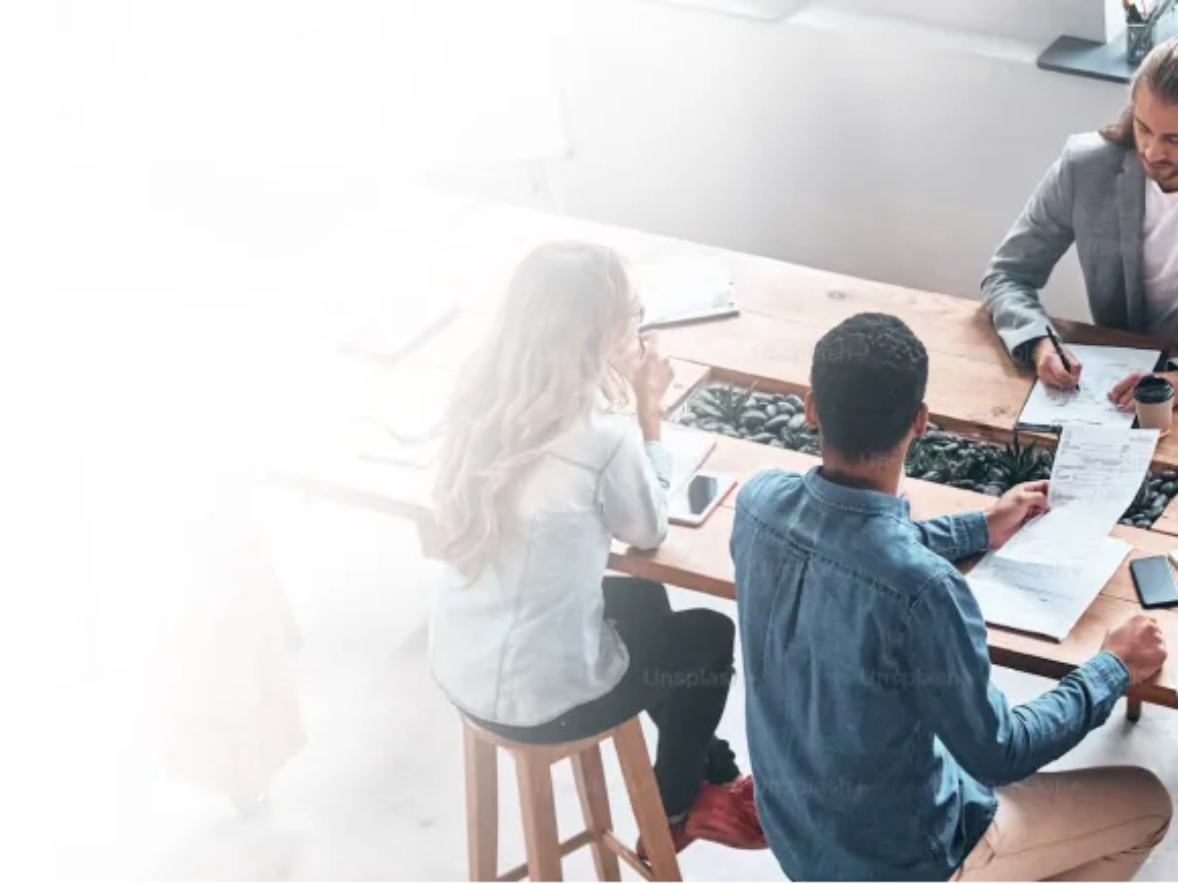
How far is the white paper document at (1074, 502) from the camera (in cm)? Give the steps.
Opposite edges: (993, 554), (1159, 432)
Physical span ≈ 27.1 cm
Span in the image = √((1159 − 993)² + (554 − 432)²) = 206 px
Focal length ≈ 2350 px
Depth = focal length × physical span ÷ span in the image = 2350 × 27.1 ÷ 206 = 309.2 cm
